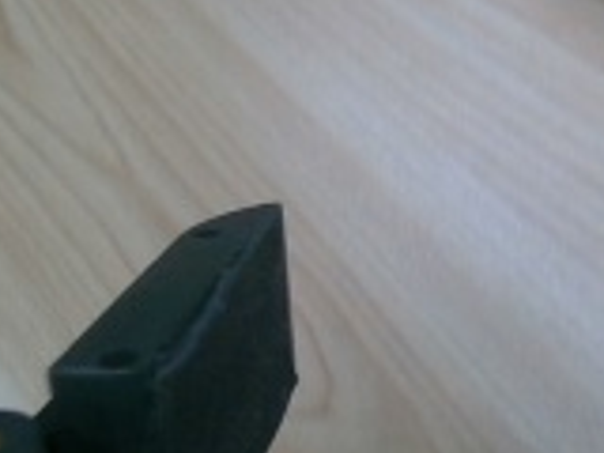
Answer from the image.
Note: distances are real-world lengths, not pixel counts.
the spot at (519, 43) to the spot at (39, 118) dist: 10.7 cm
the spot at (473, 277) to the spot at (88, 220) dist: 7.7 cm
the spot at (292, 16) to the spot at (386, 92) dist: 3.3 cm
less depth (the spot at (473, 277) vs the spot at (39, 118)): the spot at (473, 277)
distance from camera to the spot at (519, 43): 18.7 cm
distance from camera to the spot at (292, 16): 20.1 cm
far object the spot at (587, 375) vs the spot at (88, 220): the spot at (88, 220)
